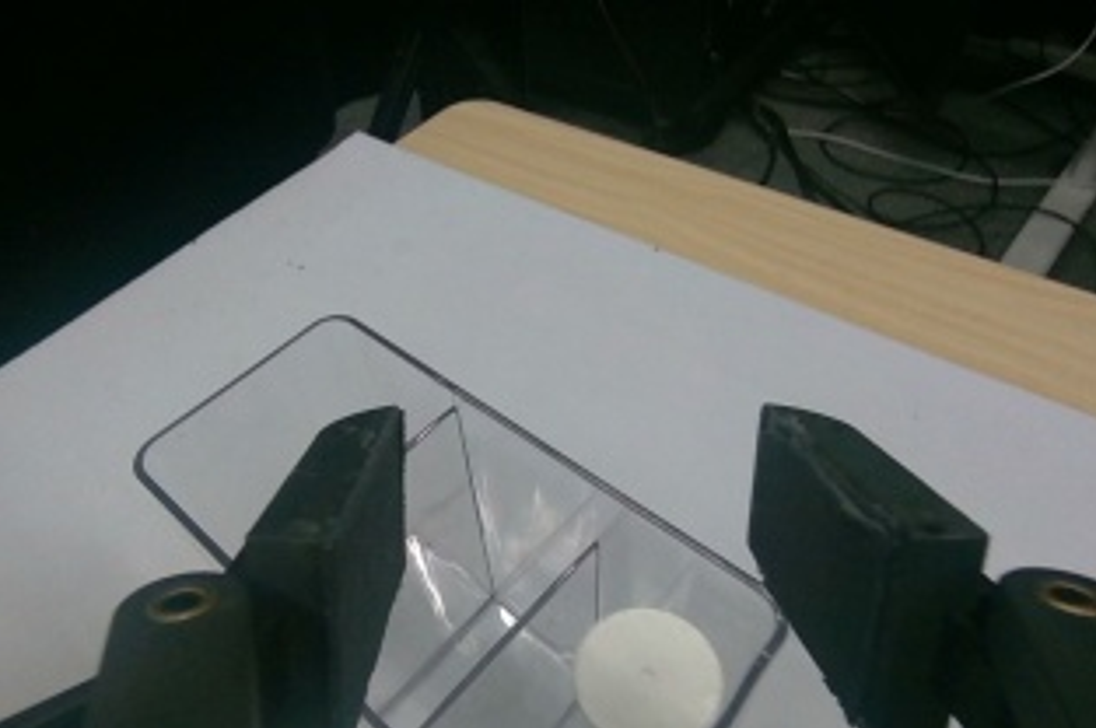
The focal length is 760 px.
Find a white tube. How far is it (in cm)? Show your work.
Pixel: (642, 698)
Endpoints: (591, 725), (720, 717)
Apparent span = sqrt((720 - 591)^2 + (725 - 717)^2) = 129 px
Actual span ≈ 2.3 cm
Distance from the camera = focal length * actual span / apparent span = 760 * 2.3 / 129 = 13.6 cm
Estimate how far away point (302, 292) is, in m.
0.35
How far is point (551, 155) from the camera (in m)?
0.45
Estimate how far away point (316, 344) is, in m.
0.18
